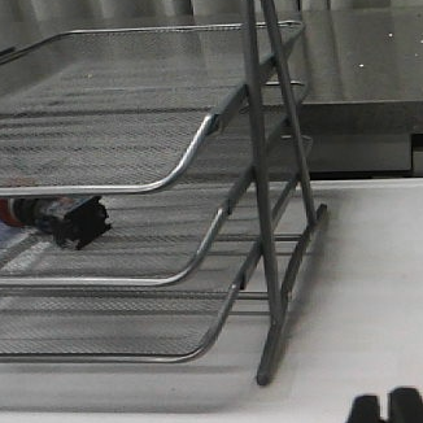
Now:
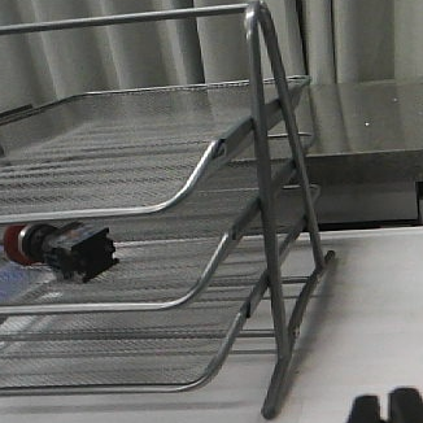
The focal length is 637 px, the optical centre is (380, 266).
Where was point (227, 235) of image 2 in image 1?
[222, 210]
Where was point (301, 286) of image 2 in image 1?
[294, 244]
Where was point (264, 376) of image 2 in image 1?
[257, 340]
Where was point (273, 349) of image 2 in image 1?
[266, 311]
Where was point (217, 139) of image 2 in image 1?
[211, 112]
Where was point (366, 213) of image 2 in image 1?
[359, 163]
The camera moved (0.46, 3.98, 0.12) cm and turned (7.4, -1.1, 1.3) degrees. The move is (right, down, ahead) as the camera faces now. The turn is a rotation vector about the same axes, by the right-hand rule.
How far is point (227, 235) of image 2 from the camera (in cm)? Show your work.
Match in image 1: (222, 210)
Lens distortion: small
With the camera's turn undone = (222, 210) rotated by (-7.4, 1.1, -1.3) degrees = (235, 296)
Shift in y = 296 - 235 = 61 px
Pixels from centre = 296 - 266 = 30 px
Depth = (focal length * move down - pixels from centre * move ahead) / shift = (637 * 3.98 - 30 * 0.12) / 61 = (2535.26 - 3.6) / 61 = 2531.66 / 61 = 41.5 cm
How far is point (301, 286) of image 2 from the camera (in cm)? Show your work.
Match in image 1: (294, 244)
Lens distortion: small
With the camera's turn undone = (294, 244) rotated by (-7.4, 1.1, -1.3) degrees = (307, 328)
Shift in y = 328 - 286 = 42 px
Pixels from centre = 328 - 266 = 62 px
Depth = (focal length * move down - pixels from centre * move ahead) / shift = (637 * 3.98 - 62 * 0.12) / 42 = (2535.26 - 7.44) / 42 = 2527.82 / 42 = 60.2 cm
